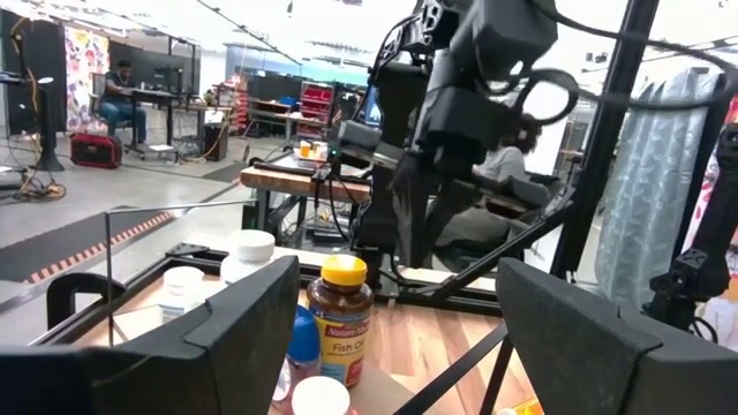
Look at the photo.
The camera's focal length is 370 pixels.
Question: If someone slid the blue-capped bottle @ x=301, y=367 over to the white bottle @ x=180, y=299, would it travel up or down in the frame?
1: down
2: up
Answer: 2

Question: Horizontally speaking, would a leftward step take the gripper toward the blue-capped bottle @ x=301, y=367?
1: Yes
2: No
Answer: 1

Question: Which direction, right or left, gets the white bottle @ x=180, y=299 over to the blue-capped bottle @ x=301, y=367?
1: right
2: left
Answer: 1

